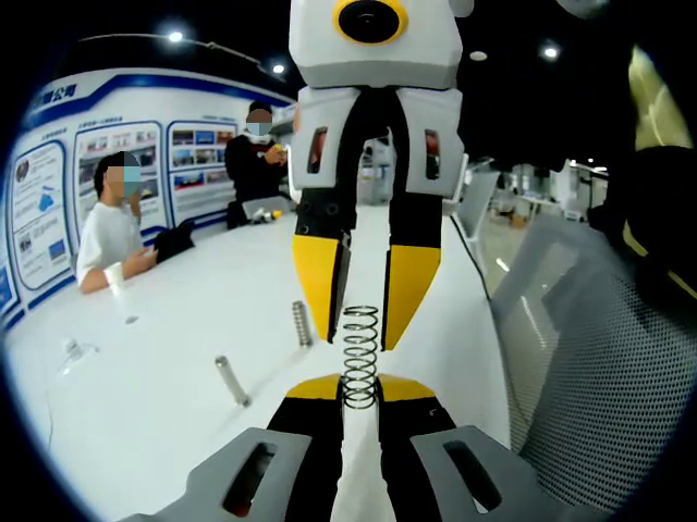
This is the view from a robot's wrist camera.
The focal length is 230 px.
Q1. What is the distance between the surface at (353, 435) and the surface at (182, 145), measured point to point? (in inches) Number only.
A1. 100.6

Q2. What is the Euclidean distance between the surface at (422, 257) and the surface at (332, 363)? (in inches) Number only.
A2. 7.4

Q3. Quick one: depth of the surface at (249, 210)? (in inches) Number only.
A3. 52.1

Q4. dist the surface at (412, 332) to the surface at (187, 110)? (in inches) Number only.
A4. 105.9

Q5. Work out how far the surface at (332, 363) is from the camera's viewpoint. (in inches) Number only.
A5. 9.1

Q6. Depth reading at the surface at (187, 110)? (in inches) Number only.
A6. 57.2

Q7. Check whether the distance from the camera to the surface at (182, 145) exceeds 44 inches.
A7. Yes.

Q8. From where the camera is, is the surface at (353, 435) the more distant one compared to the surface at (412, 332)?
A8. No.

